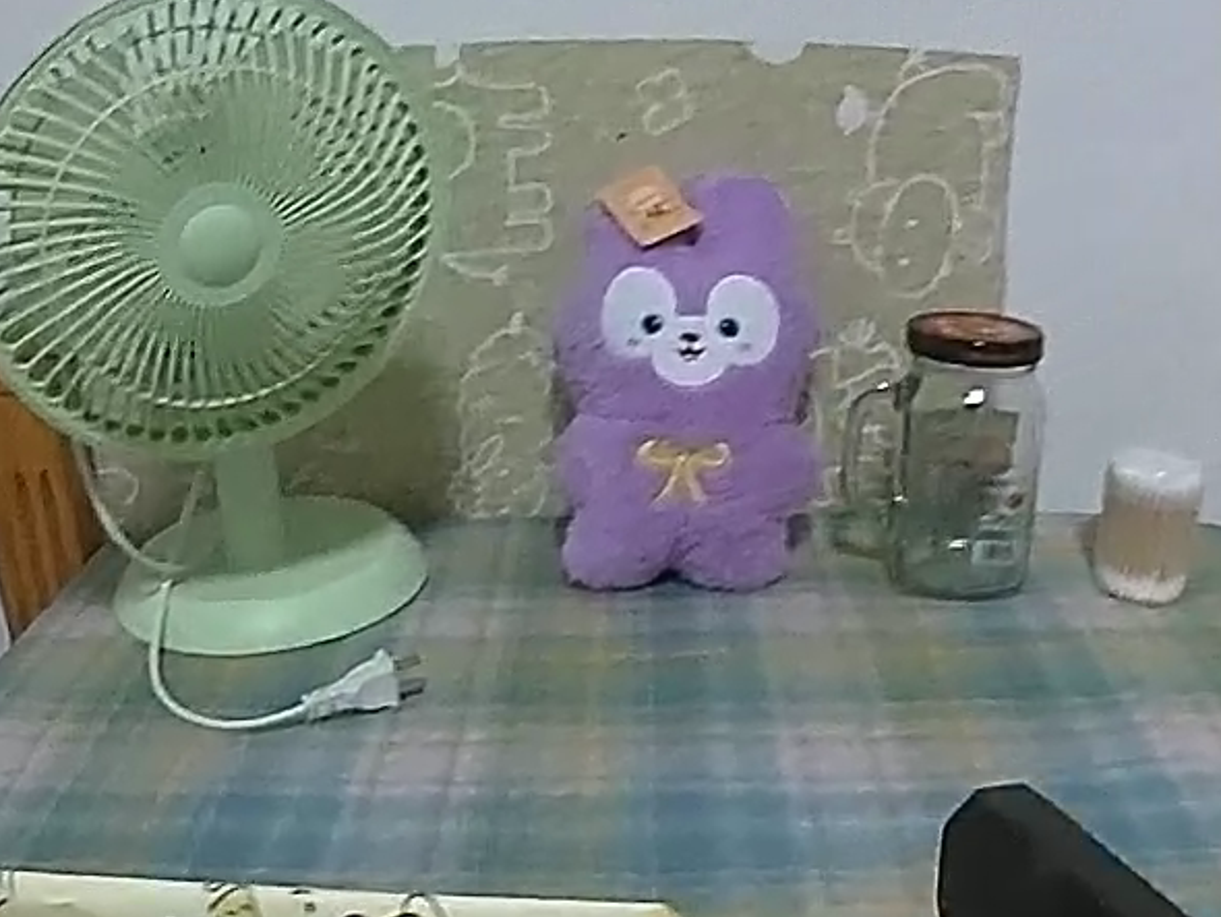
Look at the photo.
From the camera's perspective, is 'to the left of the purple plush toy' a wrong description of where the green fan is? No.
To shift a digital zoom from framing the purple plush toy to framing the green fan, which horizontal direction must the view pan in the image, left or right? Left.
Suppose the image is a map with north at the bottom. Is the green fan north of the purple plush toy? No.
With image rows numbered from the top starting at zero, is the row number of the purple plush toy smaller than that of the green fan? No.
